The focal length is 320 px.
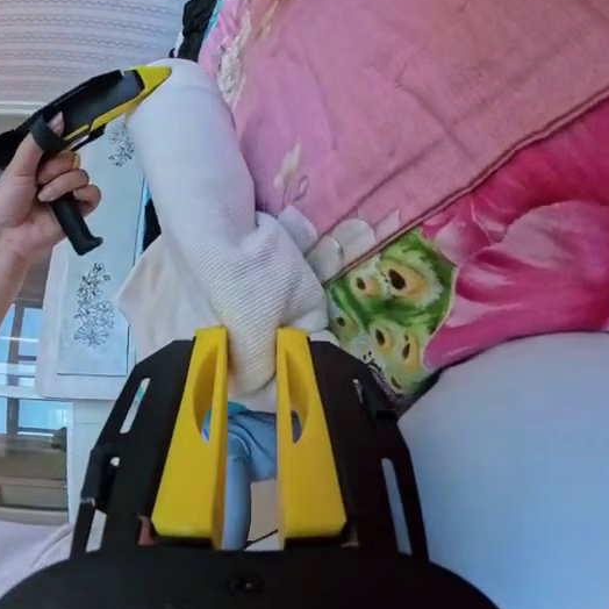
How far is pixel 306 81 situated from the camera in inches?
8.35

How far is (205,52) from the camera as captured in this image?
0.560 metres

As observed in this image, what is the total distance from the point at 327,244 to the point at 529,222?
126 millimetres

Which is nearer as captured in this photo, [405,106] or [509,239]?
[509,239]

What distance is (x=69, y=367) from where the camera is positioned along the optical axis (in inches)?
45.57

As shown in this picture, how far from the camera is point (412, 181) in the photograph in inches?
6.12

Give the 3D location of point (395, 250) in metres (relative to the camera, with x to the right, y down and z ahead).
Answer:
(0.048, -0.029, 0.170)

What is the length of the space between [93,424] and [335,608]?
5.369 feet

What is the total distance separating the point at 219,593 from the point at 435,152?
17.3 centimetres

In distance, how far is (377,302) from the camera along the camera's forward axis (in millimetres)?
183

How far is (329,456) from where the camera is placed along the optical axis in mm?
72

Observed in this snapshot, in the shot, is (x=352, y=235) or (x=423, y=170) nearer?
(x=423, y=170)

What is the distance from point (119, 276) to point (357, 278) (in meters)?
1.478

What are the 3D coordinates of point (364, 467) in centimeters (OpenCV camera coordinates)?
(1.5, 3.7, 7.0)

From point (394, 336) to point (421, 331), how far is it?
0.018 meters

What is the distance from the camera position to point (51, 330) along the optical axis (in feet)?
3.835

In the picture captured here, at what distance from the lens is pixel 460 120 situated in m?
0.125

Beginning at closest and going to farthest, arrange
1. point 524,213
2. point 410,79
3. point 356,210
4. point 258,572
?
point 258,572, point 524,213, point 410,79, point 356,210

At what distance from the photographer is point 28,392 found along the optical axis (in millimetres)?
1084

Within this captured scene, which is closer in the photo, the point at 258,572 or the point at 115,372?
the point at 258,572

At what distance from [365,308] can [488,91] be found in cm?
12.9

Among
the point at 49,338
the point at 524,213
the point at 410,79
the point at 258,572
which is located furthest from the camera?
the point at 49,338

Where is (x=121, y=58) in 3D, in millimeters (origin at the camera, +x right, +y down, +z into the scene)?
(-961, -1435, 1363)
